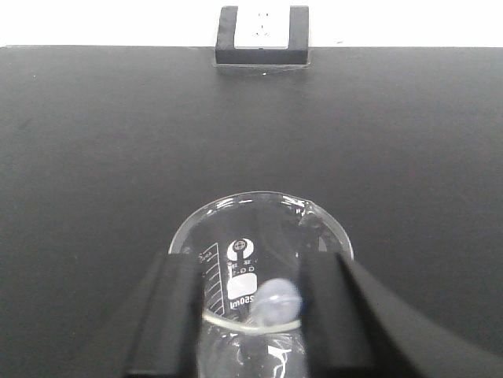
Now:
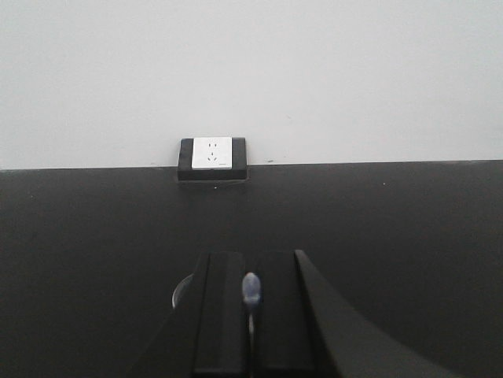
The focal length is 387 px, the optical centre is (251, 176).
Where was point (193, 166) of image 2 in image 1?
[236, 44]
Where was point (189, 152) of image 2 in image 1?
[232, 24]
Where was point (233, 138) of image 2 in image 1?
[292, 7]
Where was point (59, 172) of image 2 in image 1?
[71, 49]
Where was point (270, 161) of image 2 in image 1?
[341, 43]
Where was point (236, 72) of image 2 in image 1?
out of view
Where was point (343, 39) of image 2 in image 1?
out of view
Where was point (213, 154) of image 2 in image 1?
[263, 28]
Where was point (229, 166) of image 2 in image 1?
[285, 45]
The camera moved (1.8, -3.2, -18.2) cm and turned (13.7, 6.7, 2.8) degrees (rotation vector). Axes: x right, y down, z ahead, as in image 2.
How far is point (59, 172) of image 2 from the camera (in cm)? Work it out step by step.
In image 1: (71, 49)
Lens distortion: small
With the camera's turn undone = (71, 49) rotated by (-13.7, -6.7, -2.8) degrees = (19, 151)
Shift in x = 19 - 59 = -40 px
Pixels from centre = 19 - 251 = -232 px
Depth = (focal length * move right - pixels from centre * move ahead) / shift = (387 * 1.8 - (-232) * (-18.2)) / (-40) = (696.6 - 4222.4) / (-40) = -3525.8 / (-40) = 88.1 cm
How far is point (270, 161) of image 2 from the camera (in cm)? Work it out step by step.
In image 1: (341, 43)
Lens distortion: small
With the camera's turn undone = (341, 43) rotated by (-13.7, -6.7, -2.8) degrees = (287, 139)
Shift in y = 139 - 161 = -22 px
Pixels from centre = 139 - 176 = -37 px
Depth = (focal length * move down - pixels from centre * move ahead) / shift = (387 * (-3.2) - (-37) * (-18.2)) / (-22) = (-1238.4 - 673.4) / (-22) = -1911.8 / (-22) = 86.9 cm
